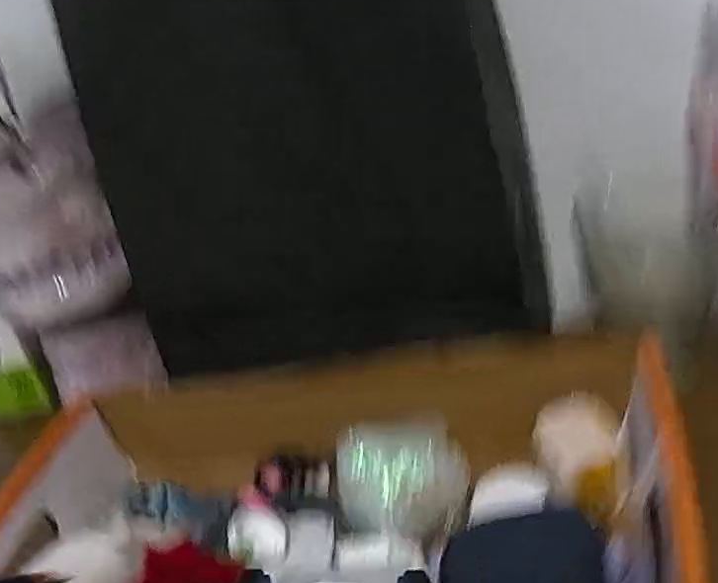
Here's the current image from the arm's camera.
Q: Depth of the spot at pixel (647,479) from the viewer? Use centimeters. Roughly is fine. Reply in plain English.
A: From where the picture was taken, the spot at pixel (647,479) is about 29cm away.
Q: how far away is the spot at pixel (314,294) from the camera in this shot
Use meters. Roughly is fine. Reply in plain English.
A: Looking through the camera, the spot at pixel (314,294) is about 0.44m away.
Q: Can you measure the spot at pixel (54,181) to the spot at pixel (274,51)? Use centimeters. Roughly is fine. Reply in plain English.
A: The direct distance between the spot at pixel (54,181) and the spot at pixel (274,51) works out to 18cm.
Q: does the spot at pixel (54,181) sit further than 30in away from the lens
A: No.
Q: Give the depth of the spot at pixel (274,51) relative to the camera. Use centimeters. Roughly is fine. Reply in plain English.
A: In camera coordinates, the spot at pixel (274,51) has a depth of 38cm.
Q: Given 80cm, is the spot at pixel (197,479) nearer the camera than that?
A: Yes.
